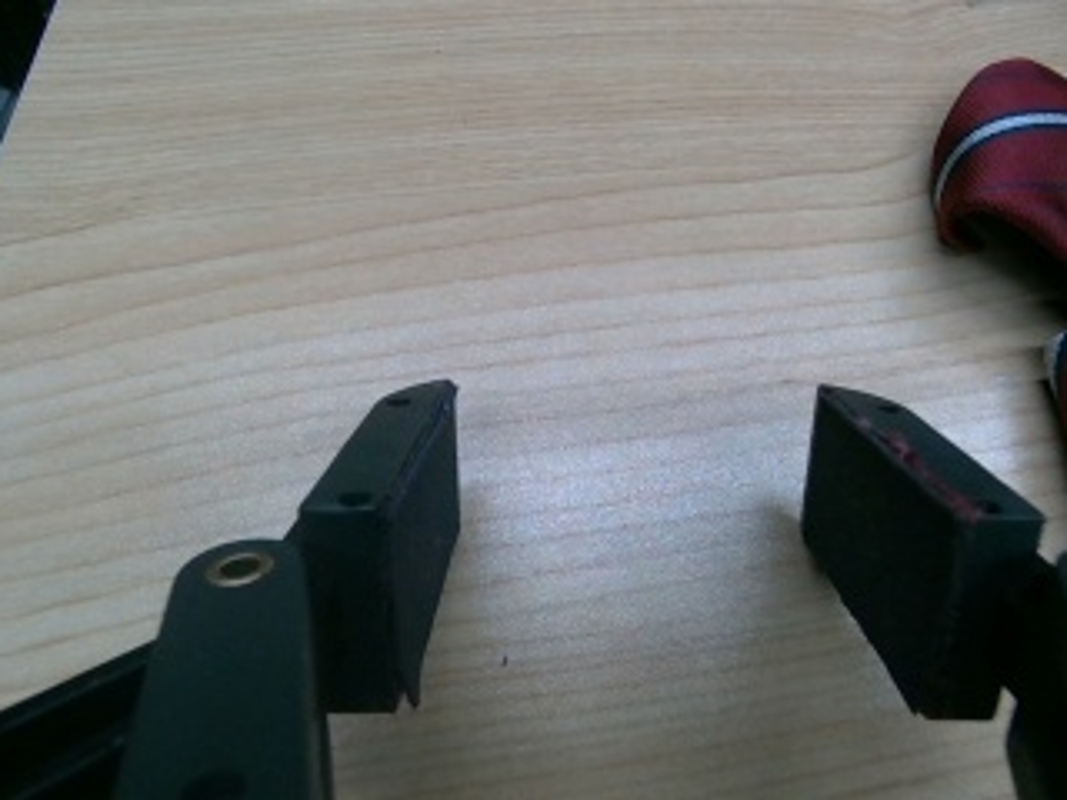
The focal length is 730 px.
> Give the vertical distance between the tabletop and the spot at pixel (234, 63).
0.0 cm
